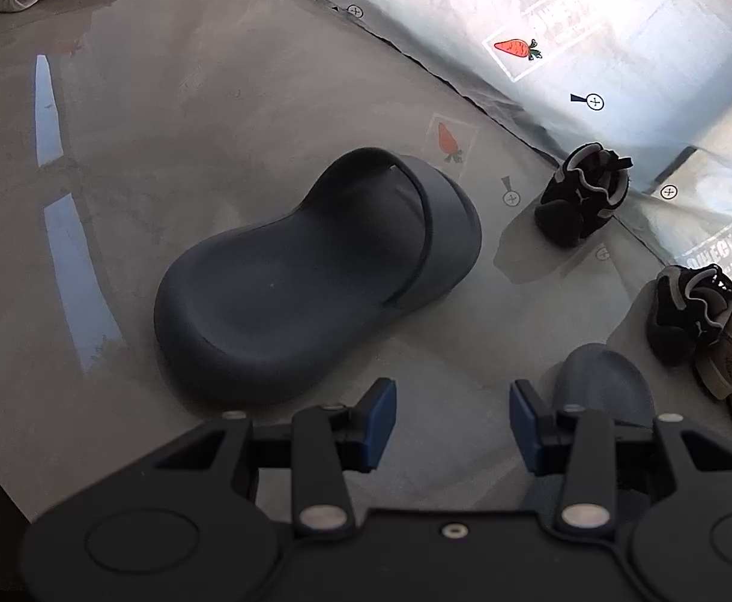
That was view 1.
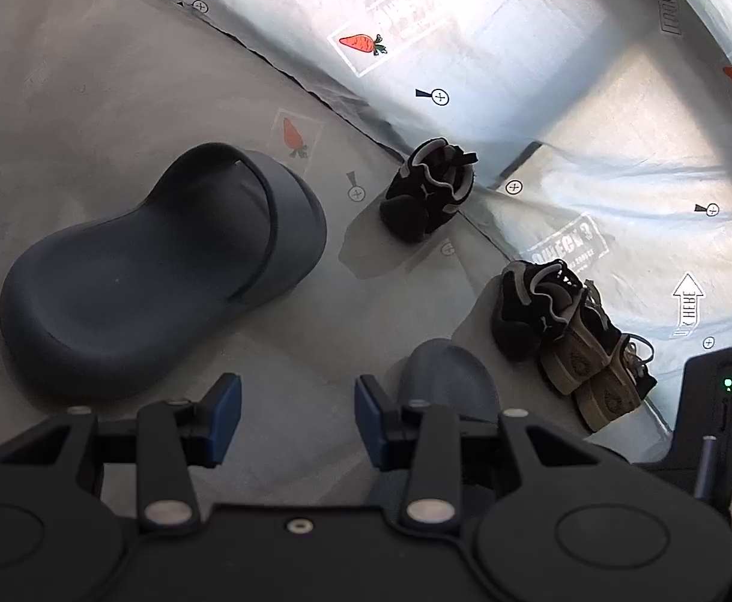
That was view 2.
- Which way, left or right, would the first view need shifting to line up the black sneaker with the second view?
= left
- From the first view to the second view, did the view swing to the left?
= no
